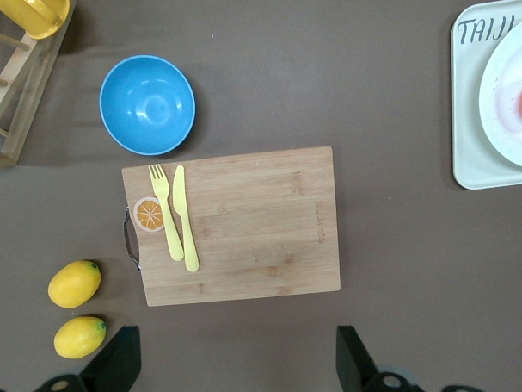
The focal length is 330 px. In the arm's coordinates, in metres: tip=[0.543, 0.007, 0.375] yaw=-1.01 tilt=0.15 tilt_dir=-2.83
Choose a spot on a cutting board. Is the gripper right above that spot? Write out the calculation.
Cutting board: at (261, 208)
Spot straight below the gripper: (262, 191)
Error right in the image ~ -0.001 m
Error up in the image ~ -0.026 m
Image right, in the arm's axes = (cos(yaw), sin(yaw)) = (cos(-1.01), sin(-1.01)) = (0.532, -0.847)
Image up, in the arm's axes = (-sin(yaw), cos(yaw)) = (0.847, 0.532)
Move = error right * image right + error up * image up = -0.001 * (0.532, -0.847) + (-0.026) * (0.847, 0.532) = (-0.023, -0.013) m
New position = tip + move = (0.543, 0.007) + (-0.023, -0.013) = (0.520, -0.006) m
Length of the move = sqrt((-0.023)**2 + (-0.013)**2) = 0.026 m
Lined up (within 0.02 m)? 0.026 >= 0.02, so no
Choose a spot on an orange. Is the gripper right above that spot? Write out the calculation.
Orange: at (147, 211)
Spot straight below the gripper: (262, 191)
Error right in the image ~ -0.184 m
Error up in the image ~ -0.028 m
Image right, in the arm's axes = (cos(yaw), sin(yaw)) = (cos(-1.01), sin(-1.01)) = (0.532, -0.847)
Image up, in the arm's axes = (-sin(yaw), cos(yaw)) = (0.847, 0.532)
Move = error right * image right + error up * image up = -0.184 * (0.532, -0.847) + (-0.028) * (0.847, 0.532) = (-0.122, 0.141) m
New position = tip + move = (0.543, 0.007) + (-0.122, 0.141) = (0.421, 0.148) m
Length of the move = sqrt((-0.122)**2 + 0.141**2) = 0.186 m
Lined up (within 0.02 m)? 0.186 >= 0.02, so no
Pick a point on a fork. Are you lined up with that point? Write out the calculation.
Fork: at (158, 177)
Spot straight below the gripper: (262, 191)
Error right in the image ~ -0.162 m
Error up in the image ~ 0.025 m
Image right, in the arm's axes = (cos(yaw), sin(yaw)) = (cos(-1.01), sin(-1.01)) = (0.532, -0.847)
Image up, in the arm's axes = (-sin(yaw), cos(yaw)) = (0.847, 0.532)
Move = error right * image right + error up * image up = -0.162 * (0.532, -0.847) + 0.025 * (0.847, 0.532) = (-0.065, 0.151) m
New position = tip + move = (0.543, 0.007) + (-0.065, 0.151) = (0.478, 0.158) m
Length of the move = sqrt((-0.065)**2 + 0.151**2) = 0.164 m
Lined up (within 0.02 m)? 0.164 >= 0.02, so no
